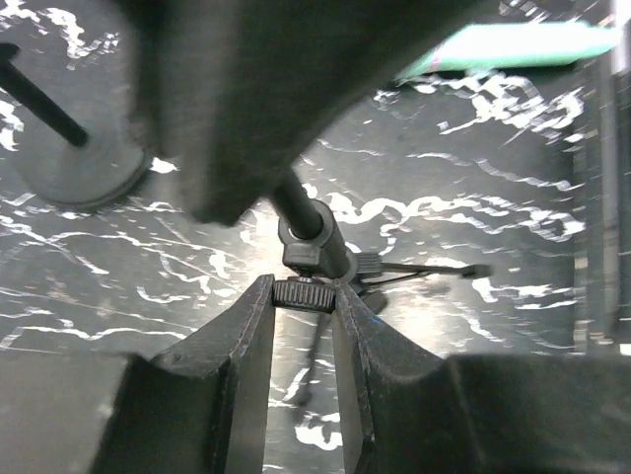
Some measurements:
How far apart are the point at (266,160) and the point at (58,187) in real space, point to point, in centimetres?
31.8
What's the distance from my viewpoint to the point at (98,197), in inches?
12.1
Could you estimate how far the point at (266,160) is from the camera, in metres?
0.059
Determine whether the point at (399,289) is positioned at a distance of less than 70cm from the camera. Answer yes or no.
yes
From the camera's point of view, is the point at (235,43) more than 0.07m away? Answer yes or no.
no
